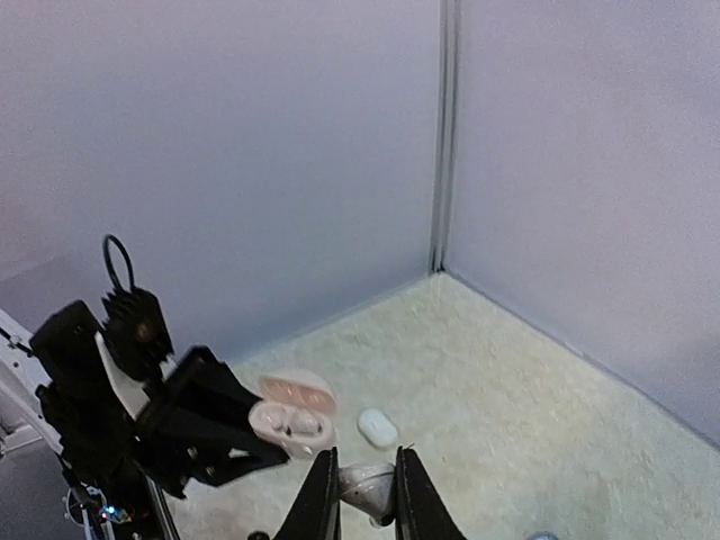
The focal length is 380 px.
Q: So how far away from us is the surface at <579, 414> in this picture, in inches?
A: ~20.4 in
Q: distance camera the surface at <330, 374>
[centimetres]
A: ~62.6 cm
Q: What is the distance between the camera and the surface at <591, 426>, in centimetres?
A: ~49.4 cm
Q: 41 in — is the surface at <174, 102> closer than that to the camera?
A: Yep
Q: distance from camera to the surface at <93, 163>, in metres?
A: ~0.428 m
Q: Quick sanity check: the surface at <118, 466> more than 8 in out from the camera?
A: Yep
